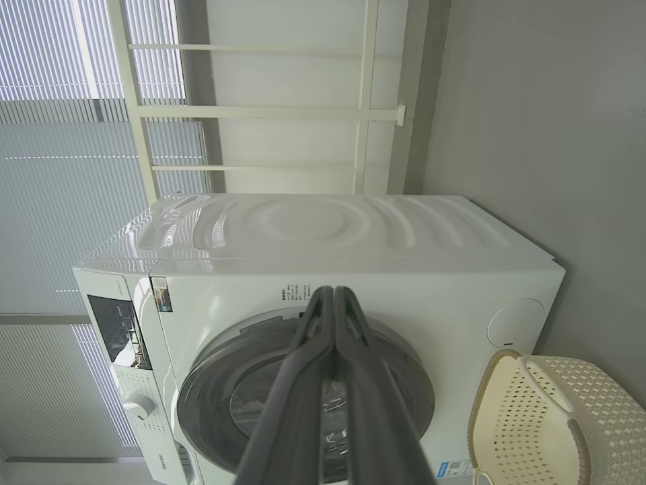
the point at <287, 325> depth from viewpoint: 49.5cm
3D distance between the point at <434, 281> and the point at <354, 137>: 83.1cm
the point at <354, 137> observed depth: 121.7cm
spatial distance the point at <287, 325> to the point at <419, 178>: 93.4cm
